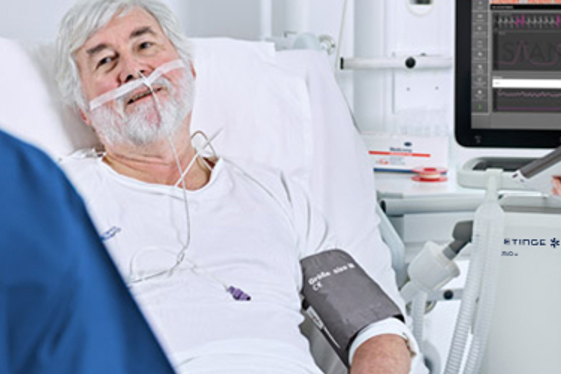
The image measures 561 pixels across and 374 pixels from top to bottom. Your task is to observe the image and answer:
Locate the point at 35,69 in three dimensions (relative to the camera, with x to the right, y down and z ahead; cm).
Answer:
(-47, -22, 228)

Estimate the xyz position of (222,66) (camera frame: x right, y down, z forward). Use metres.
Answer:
(-0.12, -0.24, 2.35)

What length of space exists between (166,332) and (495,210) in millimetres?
600

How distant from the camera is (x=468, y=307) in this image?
78.3 inches

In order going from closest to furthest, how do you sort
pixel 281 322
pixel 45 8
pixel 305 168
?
pixel 281 322 < pixel 305 168 < pixel 45 8

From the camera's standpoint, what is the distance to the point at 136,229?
6.35 feet

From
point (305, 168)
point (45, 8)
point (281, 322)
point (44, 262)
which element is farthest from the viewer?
point (45, 8)

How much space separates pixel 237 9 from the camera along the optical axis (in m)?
2.84

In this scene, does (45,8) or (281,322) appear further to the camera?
(45,8)

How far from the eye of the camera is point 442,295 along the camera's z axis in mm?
2281

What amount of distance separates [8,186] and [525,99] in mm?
1442

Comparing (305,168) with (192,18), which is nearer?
(305,168)

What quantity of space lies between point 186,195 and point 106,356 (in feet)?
4.40

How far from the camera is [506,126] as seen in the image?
77.6 inches

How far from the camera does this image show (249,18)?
285 cm

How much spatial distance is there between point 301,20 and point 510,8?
2.72ft

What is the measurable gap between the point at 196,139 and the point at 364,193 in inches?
13.2

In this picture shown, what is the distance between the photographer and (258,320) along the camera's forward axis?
1826 mm

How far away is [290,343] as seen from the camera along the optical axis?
1.83m

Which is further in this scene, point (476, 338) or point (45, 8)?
point (45, 8)

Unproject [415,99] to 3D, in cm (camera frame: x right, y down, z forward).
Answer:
(30, -19, 260)

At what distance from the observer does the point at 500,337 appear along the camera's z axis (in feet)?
6.89

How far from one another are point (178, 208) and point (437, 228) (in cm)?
68
